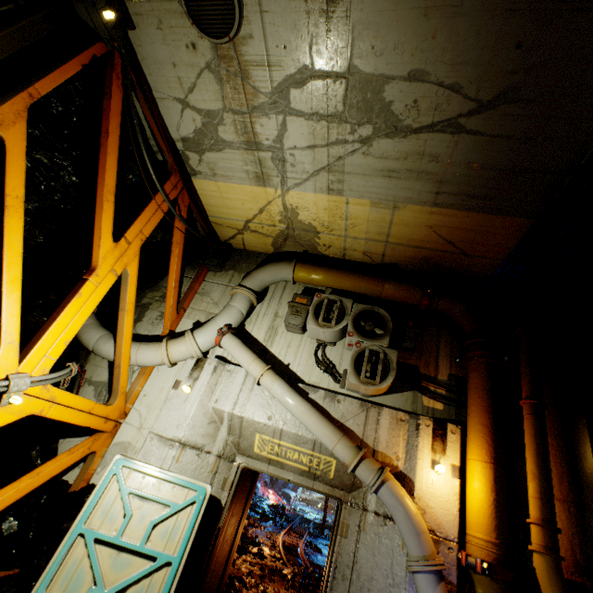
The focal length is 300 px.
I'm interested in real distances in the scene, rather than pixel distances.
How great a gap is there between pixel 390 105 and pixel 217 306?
5.26 metres

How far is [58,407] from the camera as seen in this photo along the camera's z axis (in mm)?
4469

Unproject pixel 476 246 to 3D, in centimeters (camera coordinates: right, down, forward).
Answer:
(343, -94, 564)

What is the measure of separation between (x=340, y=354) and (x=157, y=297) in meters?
4.71

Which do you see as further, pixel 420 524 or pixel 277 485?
pixel 277 485

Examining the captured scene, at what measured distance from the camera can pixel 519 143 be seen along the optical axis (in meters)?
4.00

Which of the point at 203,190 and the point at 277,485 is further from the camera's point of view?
the point at 277,485

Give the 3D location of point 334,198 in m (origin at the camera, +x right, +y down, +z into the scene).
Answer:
(0.74, -1.87, 5.68)

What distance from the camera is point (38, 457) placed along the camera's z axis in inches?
212

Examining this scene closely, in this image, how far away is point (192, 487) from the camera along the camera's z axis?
4.67 m

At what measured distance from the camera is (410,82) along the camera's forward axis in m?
3.80

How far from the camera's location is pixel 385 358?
5.50 m

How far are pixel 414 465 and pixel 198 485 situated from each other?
3433mm

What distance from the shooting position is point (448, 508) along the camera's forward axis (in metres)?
4.32

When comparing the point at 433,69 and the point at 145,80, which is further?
the point at 145,80

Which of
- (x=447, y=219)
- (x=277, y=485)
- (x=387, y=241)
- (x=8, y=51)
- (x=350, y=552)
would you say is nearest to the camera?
(x=8, y=51)

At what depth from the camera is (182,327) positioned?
22.6 feet

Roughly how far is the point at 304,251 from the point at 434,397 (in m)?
4.21

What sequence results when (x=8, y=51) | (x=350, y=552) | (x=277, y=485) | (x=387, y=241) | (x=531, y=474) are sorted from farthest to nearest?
1. (x=277, y=485)
2. (x=387, y=241)
3. (x=350, y=552)
4. (x=531, y=474)
5. (x=8, y=51)

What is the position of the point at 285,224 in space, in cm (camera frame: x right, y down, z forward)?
(-24, -162, 668)

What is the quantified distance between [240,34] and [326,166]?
213 centimetres

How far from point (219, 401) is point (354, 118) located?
5306mm

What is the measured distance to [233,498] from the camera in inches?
213
